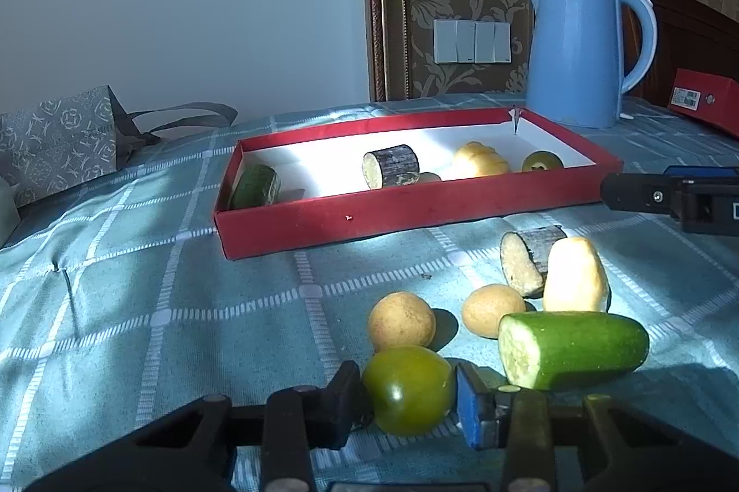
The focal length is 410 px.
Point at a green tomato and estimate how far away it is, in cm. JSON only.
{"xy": [408, 382], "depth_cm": 13.1}
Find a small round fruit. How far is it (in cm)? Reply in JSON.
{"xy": [401, 320], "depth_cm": 17.2}
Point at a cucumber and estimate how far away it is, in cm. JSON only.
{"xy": [546, 350], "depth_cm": 14.7}
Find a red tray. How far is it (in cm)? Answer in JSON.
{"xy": [315, 162], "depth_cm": 38.4}
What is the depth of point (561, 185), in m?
0.289
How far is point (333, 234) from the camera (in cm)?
26.0
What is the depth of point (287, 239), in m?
0.253
